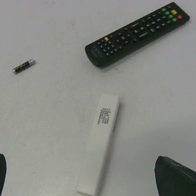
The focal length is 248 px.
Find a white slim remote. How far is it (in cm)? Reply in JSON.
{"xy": [99, 143], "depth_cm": 34.9}
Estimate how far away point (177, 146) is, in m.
0.350
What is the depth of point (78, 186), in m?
0.332
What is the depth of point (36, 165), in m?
0.378
